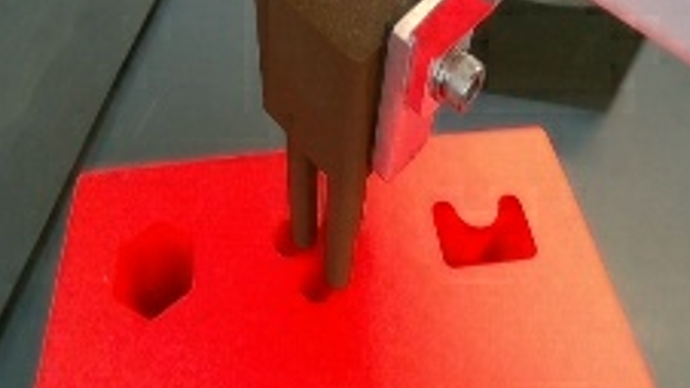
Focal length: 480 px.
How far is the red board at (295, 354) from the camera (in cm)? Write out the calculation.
Real size: about 22.8 cm
Endpoints: (44, 354), (636, 354)
Apparent size = 636 - 44 = 592 px
Depth = focal length * real size / apparent size = 480 * 22.8 / 592 = 18.5 cm
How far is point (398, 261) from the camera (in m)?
0.20
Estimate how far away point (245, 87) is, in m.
0.33
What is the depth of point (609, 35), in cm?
28.3
